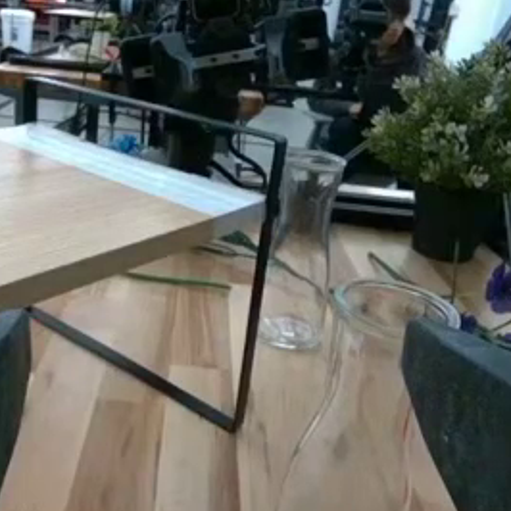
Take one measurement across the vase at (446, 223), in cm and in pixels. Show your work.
Physical size ≈ 7.4 cm
Opposite edges: (415, 220), (487, 229)
Apparent size = √((487 - 415)² + (229 - 220)²) = 73 px
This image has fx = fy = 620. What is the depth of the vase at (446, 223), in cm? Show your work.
Distance = focal length × physical size / apparent size = 620 × 7.4 / 73 = 62.8 cm
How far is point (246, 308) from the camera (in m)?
0.52
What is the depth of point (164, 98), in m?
0.57
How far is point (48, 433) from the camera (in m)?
0.35
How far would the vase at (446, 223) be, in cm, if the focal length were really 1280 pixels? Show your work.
Distance = focal length × physical size / apparent size = 1280 × 7.4 / 73 = 129.8 cm
